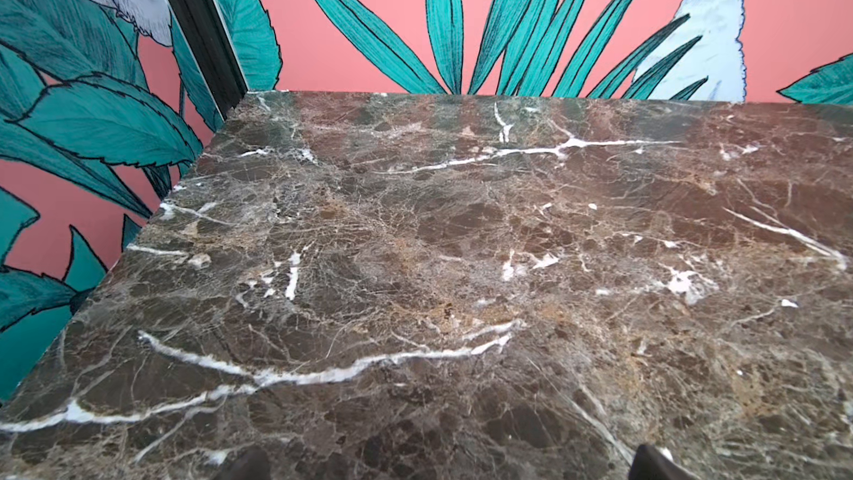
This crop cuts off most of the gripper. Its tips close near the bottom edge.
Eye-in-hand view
Suppose you drive the end effector forward by 30 cm. Would you still come up short of the marble? True or false? False.
how far left or right do the fingers have to go to be in line with the marble
[cm] 0.1 to the right
